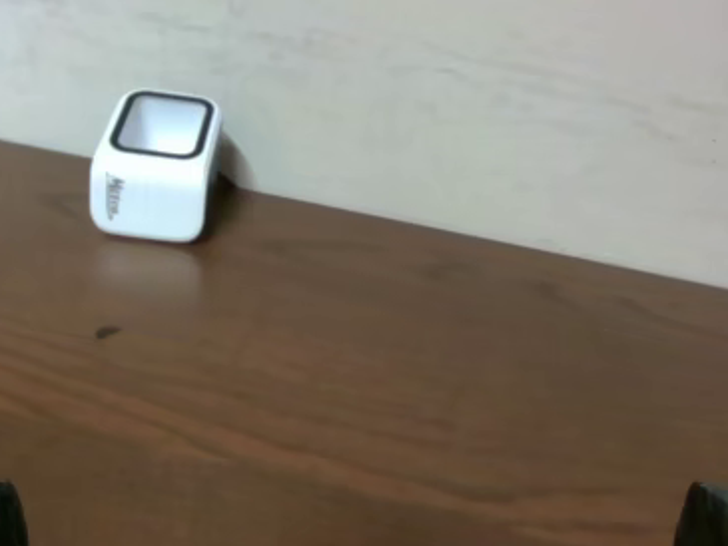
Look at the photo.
Q: Find out if the spot at (104,513) is farther than 40 centimetres from the camera
A: no
Q: Find out if the spot at (497,389) is farther than 60 centimetres from the camera
A: no
Q: Find out if the spot at (433,120) is farther than 100 centimetres from the camera
A: no
Q: Find out if the spot at (128,150) is farther than 80 centimetres from the camera
A: no
Q: Find out if the spot at (350,4) is farther than 30 centimetres from the camera
A: yes
Q: Find out if the spot at (531,445) is farther than 60 centimetres from the camera
A: no
Q: What's the distance between the spot at (128,150) and the spot at (497,389)?
A: ~32.4 centimetres
Q: The spot at (350,4) is how far from the spot at (433,120)?
A: ~11.9 centimetres
